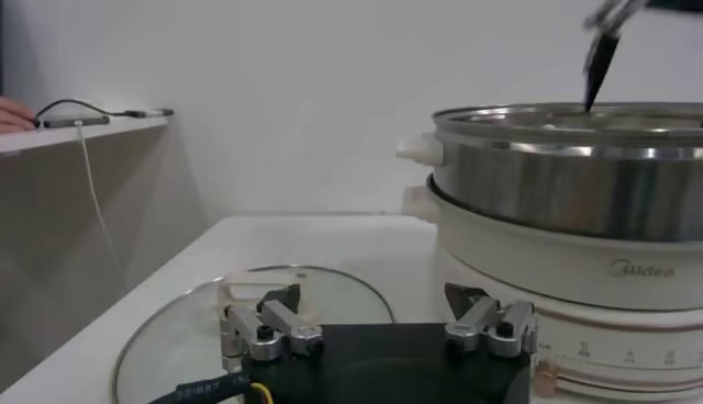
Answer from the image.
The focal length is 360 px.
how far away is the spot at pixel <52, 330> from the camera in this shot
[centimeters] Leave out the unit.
93.2
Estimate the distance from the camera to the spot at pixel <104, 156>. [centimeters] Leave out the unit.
75.3
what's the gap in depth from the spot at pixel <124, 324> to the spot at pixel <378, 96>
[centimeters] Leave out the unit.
24.1
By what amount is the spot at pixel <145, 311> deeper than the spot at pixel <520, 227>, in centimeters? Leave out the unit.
17.0
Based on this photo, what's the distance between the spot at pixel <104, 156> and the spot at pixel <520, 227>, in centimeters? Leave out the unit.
81.9
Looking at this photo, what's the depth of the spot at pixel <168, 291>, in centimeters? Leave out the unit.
48.2
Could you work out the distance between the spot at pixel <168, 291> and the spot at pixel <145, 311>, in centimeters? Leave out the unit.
4.5
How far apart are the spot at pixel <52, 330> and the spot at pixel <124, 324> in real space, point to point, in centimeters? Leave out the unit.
75.6
